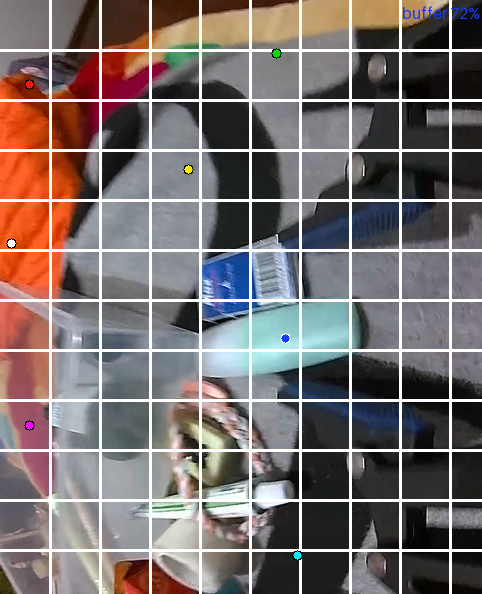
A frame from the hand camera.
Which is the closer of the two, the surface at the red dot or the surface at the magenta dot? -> surface at the magenta dot
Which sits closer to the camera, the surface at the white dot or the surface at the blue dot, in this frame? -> surface at the blue dot
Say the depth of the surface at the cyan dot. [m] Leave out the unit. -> 0.124
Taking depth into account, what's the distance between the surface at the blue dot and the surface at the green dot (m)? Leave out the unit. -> 0.147
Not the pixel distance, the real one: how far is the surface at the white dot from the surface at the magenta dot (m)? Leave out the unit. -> 0.292
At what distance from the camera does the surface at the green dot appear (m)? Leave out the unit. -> 0.155
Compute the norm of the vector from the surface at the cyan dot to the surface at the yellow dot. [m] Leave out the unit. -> 0.199
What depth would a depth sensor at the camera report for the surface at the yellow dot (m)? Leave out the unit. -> 0.182
